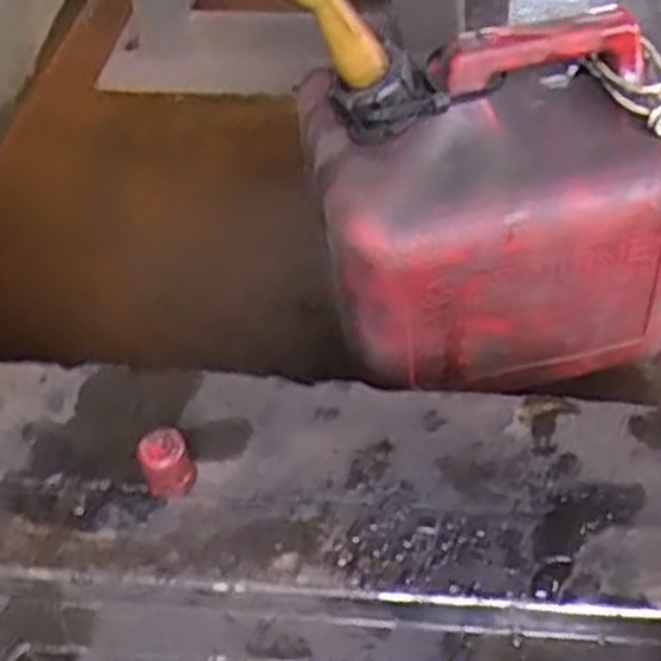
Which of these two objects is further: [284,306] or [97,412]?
[284,306]

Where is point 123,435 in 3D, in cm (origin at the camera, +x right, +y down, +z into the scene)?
(-11.6, 5.9, 54.2)

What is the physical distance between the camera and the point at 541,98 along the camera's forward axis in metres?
0.595

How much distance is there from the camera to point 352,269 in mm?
569

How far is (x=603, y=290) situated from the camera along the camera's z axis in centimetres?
59.7

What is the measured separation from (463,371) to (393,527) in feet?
0.567

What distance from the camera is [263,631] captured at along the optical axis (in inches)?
19.09

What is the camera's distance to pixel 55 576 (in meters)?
0.495

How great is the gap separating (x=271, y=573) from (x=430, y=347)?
0.196 metres

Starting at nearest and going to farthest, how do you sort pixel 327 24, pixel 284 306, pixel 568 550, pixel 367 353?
pixel 568 550 → pixel 327 24 → pixel 367 353 → pixel 284 306

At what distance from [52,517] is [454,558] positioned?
8.49 inches

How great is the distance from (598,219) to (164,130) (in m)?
0.574

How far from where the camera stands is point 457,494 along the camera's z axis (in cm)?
50.1

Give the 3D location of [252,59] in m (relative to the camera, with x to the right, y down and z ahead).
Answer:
(-0.081, -0.284, 0.987)

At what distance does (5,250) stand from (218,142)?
8.79 inches

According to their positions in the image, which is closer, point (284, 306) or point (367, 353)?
point (367, 353)

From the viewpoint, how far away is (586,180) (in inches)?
21.90

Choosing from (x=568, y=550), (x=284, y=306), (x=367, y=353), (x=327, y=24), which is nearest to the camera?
(x=568, y=550)

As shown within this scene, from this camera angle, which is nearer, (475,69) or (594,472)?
(594,472)

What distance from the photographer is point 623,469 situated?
1.630ft

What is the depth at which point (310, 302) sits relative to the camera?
30.70 inches

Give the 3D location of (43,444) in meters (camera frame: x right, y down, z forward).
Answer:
(-0.162, 0.065, 0.547)

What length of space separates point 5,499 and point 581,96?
1.381 ft
